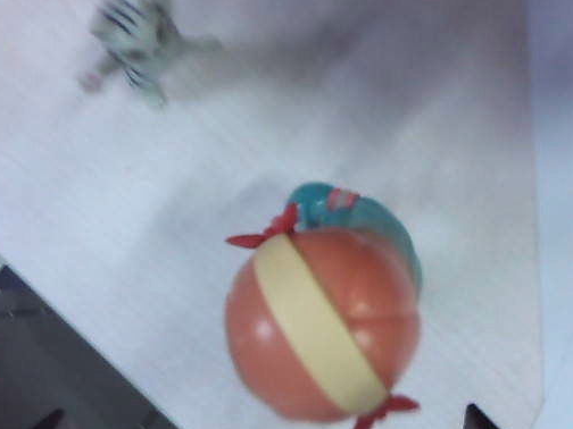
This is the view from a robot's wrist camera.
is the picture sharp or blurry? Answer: pretty blurry
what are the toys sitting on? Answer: a plain whitish surface
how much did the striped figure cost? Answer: can't tell from a photo
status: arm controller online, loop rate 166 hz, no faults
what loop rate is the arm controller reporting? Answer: 166 hz
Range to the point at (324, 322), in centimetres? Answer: About 9.8cm.
